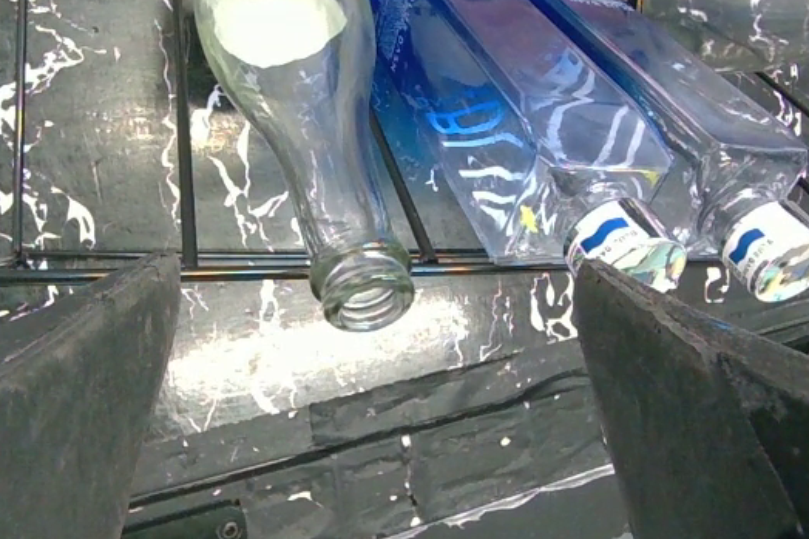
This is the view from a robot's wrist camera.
**From the wrist camera, does the wine bottle near (763, 2) show up left or right of the gripper?**
right

**Estimate how much forward motion is left before the fingertips come level with the wine bottle near (763, 2).**
8.2 in

**hmm, the laid bottle near (726, 210)... left of my hand or right?**
right

